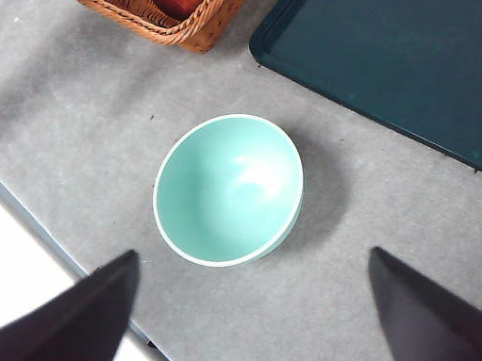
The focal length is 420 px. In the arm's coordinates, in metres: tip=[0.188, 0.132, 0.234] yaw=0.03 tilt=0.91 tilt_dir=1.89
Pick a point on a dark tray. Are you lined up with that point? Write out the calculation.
Dark tray: pixel (431, 48)
Spot straight below the gripper: (356, 337)
Gap right in the picture ≈ 0.090 m
Gap up in the picture ≈ 0.228 m
Picture right, in the arm's axes = (cos(yaw), sin(yaw)) = (cos(0.03), sin(0.03)) = (1.000, 0.030)
Picture up, in the arm's axes = (-sin(yaw), cos(yaw)) = (-0.030, 1.000)
Move = gap right × picture right + gap up × picture up = 0.090 × (1.000, 0.030) + 0.228 × (-0.030, 1.000) = (0.083, 0.231) m
Goal = tip + move = (0.188, 0.132) + (0.083, 0.231) = (0.271, 0.363) m
Length of the move = √(0.083² + 0.231²) = 0.245 m
Lined up (within 0.02 m)? 0.245 ≥ 0.02, so no
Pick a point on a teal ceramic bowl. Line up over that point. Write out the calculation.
Teal ceramic bowl: pixel (228, 187)
Spot straight below the gripper: (356, 337)
Gap right in the picture ≈ -0.096 m
Gap up in the picture ≈ 0.125 m
Picture right, in the arm's axes = (cos(yaw), sin(yaw)) = (cos(0.03), sin(0.03)) = (1.000, 0.030)
Picture up, in the arm's axes = (-sin(yaw), cos(yaw)) = (-0.030, 1.000)
Move = gap right × picture right + gap up × picture up = -0.096 × (1.000, 0.030) + 0.125 × (-0.030, 1.000) = (-0.100, 0.122) m
Goal = tip + move = (0.188, 0.132) + (-0.100, 0.122) = (0.088, 0.254) m
Length of the move = √((-0.100)² + 0.122²) = 0.158 m
Lined up before the move (within 0.02 m)? 0.158 ≥ 0.02, so no
